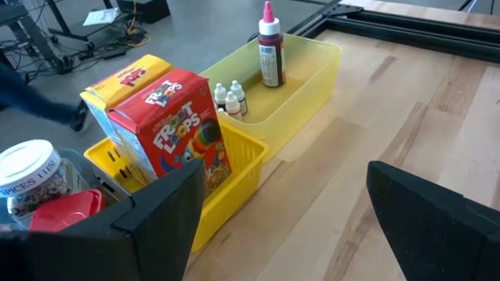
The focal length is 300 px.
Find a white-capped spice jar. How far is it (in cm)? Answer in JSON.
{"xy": [31, 176], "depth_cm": 19.8}
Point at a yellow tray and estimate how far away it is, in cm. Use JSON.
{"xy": [246, 150], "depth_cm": 28.6}
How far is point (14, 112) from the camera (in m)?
2.02
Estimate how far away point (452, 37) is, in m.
0.46
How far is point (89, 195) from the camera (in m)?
0.21
